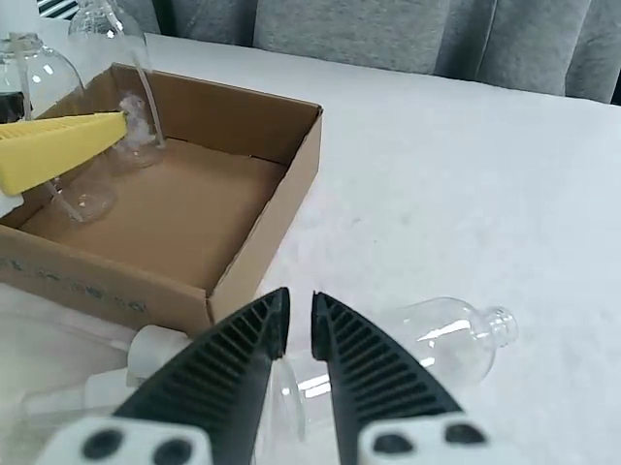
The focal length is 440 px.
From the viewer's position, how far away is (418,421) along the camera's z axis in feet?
0.26

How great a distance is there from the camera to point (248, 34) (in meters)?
0.46

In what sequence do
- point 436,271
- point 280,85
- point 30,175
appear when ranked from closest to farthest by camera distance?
point 30,175 → point 436,271 → point 280,85

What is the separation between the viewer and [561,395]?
0.22m

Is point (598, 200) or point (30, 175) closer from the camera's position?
point (30, 175)

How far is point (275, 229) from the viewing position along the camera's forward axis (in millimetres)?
243

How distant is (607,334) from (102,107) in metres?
0.33

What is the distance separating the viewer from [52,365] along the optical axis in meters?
0.21

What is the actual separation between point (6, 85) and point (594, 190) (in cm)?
37.3

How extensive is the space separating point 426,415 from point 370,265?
0.18 m

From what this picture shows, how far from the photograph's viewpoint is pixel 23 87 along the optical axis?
0.21 m

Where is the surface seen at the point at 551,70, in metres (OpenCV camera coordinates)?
(0.211, -0.148, 0.400)

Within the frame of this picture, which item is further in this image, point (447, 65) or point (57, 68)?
point (447, 65)

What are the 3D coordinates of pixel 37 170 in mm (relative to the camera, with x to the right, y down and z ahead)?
(-124, -27, 192)

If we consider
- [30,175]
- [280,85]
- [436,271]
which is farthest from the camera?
[280,85]

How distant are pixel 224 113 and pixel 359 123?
11.9cm

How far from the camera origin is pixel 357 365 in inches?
3.94

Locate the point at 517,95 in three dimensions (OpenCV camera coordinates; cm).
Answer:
(18.5, -12.9, 41.2)

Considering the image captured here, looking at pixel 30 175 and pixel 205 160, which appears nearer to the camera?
pixel 30 175

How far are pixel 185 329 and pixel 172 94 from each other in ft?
0.56

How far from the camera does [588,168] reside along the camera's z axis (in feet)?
1.13

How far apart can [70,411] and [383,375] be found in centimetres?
16.3

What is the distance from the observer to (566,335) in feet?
0.79
